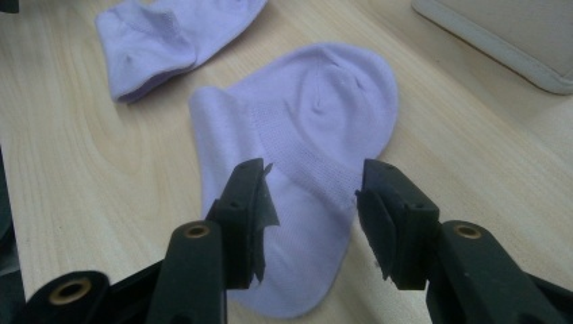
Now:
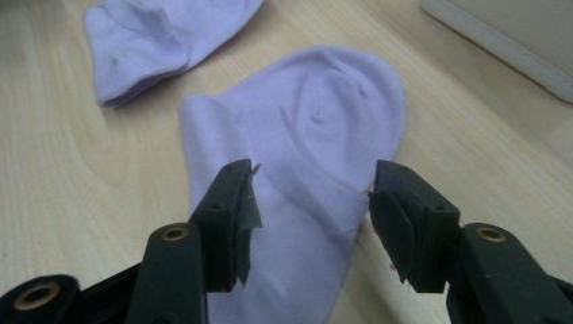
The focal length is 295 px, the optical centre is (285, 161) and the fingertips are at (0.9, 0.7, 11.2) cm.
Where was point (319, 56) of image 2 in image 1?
[319, 52]
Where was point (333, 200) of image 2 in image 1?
[333, 181]
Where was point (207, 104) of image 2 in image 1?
[217, 95]
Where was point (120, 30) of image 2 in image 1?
[132, 32]
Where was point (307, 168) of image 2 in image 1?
[310, 152]
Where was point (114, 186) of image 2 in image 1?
[129, 175]
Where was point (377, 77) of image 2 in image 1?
[373, 71]
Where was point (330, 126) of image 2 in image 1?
[330, 115]
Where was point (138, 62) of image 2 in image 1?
[150, 60]
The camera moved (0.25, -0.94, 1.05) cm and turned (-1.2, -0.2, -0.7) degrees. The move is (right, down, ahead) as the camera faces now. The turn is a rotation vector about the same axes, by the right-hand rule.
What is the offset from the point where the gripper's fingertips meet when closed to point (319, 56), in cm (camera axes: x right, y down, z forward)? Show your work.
Same point in image 1: (319, 52)
Lens distortion: small, but there's too little parallax to triangulate reliably
Depth by eye ≈ 15.8 cm
Right of the camera = (x - centre x) × depth / focal length = (319 - 285) × 15.8 / 295 = 1.8 cm
Down from the camera = (y - centre y) × depth / focal length = (56 - 161) × 15.8 / 295 = -5.6 cm
From the fingertips = (right, down, depth) - fingertips = (1.8, -5.6, 15.8) - (0.9, 0.7, 11.2) = (0.9, -6.3, 4.6) cm
Between the fingers? no
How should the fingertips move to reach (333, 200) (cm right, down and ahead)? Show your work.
Same point in image 1: (333, 181)
Lens distortion: small
Corrected for the turn = (333, 181) rotated by (1.2, 0.2, 0.7) degrees = (334, 175)
Parallax in y = 175 - 200 = -25 px
Pixels from centre = 175 - 161 = 14 px
Depth = (focal length × move down - pixels from centre × move ahead) / parallax = (295 × (-0.94) - 14 × 1.05) / (-25) = (-277.3 - 14.7) / (-25) = -292 / (-25) = 11.7 cm
Right of the camera = (x - centre x) × depth / focal length = (333 - 285) × 11.7 / 295 = 1.9 cm
Down from the camera = (y - centre y) × depth / focal length = (200 - 161) × 11.7 / 295 = 1.5 cm
From the fingertips = (right, down, depth) - fingertips = (1.9, 1.5, 11.7) - (0.9, 0.7, 11.2) = (1.0, 0.8, 0.5) cm
Between the fingers? yes
